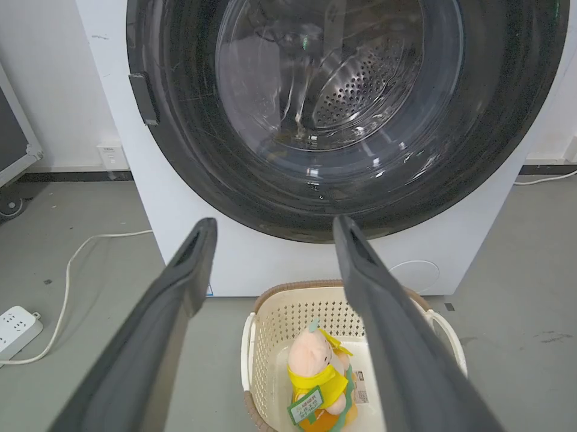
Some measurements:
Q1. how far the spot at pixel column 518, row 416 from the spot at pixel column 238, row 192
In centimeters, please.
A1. 60.1 centimeters.

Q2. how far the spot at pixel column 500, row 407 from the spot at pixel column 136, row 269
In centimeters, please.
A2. 82.8 centimeters.

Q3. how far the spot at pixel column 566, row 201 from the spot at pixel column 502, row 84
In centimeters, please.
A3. 90.4 centimeters.

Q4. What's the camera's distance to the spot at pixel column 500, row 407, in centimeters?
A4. 50.1 centimeters.

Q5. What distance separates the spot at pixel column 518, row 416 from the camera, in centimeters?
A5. 49.0 centimeters.

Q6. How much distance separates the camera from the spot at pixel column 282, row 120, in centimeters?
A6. 43.6 centimeters.

